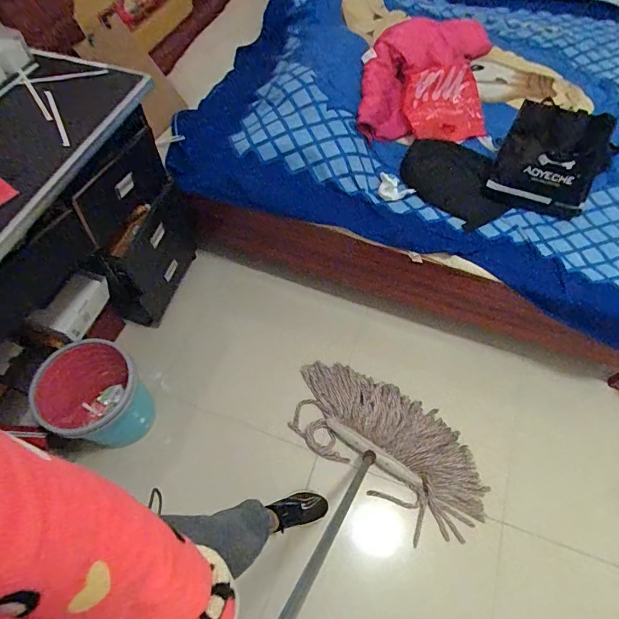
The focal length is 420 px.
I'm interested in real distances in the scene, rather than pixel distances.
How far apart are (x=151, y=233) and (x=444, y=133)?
1.16 m

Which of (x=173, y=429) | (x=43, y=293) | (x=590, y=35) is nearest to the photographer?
(x=43, y=293)

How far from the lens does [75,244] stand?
124.4 centimetres

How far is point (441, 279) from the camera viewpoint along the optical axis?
1.45 metres

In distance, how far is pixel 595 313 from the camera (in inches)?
52.62

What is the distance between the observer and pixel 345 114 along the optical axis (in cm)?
151.3

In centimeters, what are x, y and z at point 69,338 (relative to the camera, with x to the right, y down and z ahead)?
(-75.6, 9.3, 132.7)

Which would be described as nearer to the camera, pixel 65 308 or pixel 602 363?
pixel 65 308

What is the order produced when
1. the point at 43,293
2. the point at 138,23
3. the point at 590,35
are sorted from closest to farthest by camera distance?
1. the point at 43,293
2. the point at 138,23
3. the point at 590,35

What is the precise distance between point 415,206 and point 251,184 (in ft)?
1.97

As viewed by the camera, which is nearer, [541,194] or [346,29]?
[541,194]

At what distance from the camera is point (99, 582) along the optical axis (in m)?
0.27

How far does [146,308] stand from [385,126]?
1125mm

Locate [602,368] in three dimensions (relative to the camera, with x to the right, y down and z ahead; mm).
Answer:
(1090, 220, 1537)

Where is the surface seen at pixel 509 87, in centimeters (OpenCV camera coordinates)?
(86.0, -95.3, 179.9)

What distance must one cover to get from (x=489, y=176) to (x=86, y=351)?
1448 mm

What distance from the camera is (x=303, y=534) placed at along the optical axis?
1322 mm

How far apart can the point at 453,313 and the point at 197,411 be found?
1021mm

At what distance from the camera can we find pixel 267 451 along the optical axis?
1461 mm

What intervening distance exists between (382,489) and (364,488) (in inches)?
2.49

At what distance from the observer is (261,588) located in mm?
1257

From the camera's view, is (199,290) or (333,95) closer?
(333,95)

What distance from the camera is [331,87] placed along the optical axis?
1530 millimetres
